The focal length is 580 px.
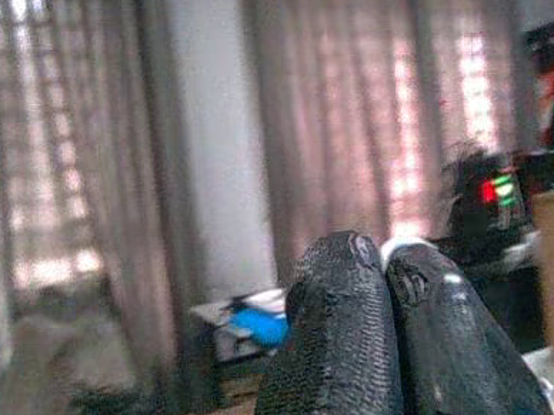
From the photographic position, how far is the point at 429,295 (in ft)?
0.241

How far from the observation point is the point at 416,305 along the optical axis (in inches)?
2.88

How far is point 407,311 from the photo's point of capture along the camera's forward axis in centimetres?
7.3

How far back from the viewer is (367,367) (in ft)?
0.203

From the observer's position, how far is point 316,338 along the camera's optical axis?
0.066 meters

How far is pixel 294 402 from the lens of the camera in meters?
0.060

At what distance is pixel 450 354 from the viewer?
0.064 metres

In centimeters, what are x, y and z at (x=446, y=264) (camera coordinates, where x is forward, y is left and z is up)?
(8.0, -2.4, -0.8)

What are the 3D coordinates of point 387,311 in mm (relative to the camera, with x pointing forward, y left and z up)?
(72, -14, -13)

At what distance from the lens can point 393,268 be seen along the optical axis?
8.3 cm

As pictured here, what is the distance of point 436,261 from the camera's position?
81 mm
